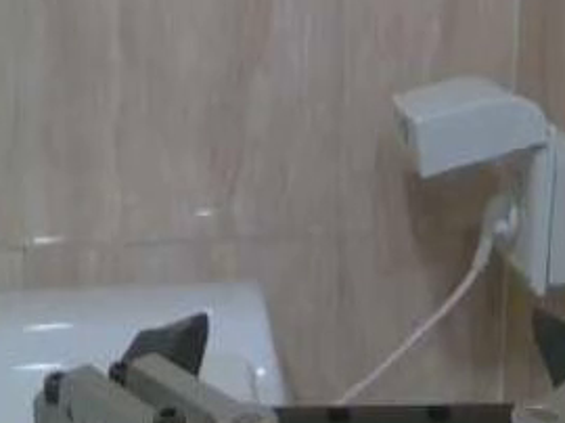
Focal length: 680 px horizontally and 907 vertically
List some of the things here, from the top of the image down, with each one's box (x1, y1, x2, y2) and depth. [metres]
- white wall socket cover: [393, 77, 548, 178]; 0.542 m
- white power cord: [337, 195, 517, 404]; 0.592 m

